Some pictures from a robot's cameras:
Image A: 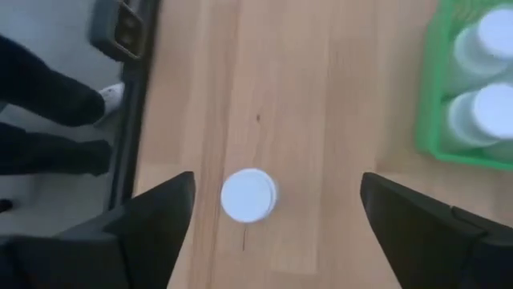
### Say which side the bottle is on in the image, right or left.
right

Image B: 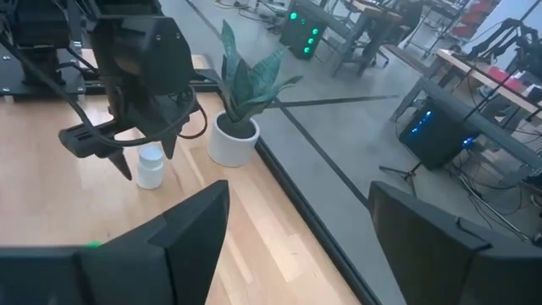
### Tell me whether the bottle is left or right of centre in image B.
left

